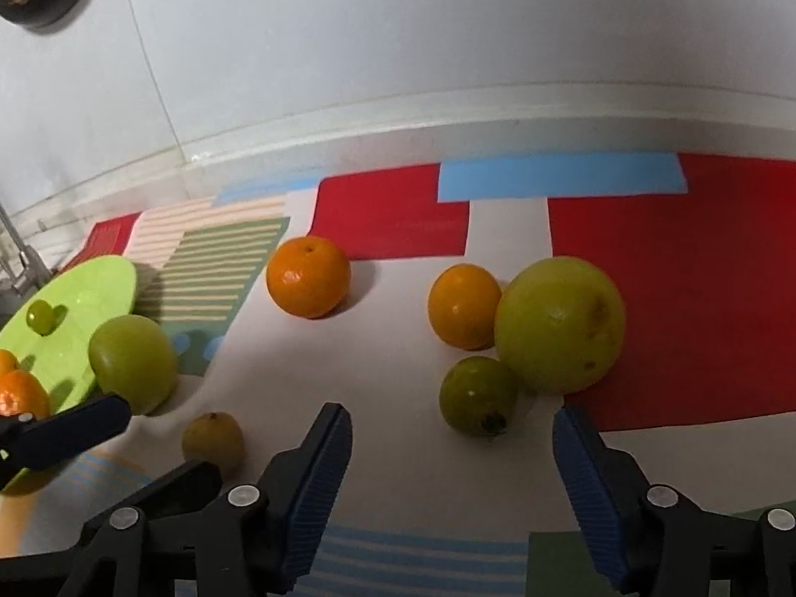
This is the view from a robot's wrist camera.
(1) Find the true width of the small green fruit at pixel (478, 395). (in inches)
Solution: roughly 1.0 inches
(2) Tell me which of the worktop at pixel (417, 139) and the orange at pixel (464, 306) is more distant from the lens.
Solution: The worktop, it's more distant.
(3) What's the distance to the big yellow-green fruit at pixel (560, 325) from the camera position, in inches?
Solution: I'd say 5.3 inches.
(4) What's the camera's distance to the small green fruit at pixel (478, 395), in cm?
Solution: 14.0 centimetres or so.
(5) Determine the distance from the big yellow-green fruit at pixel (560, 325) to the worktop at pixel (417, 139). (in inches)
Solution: It comes to 7.6 inches.
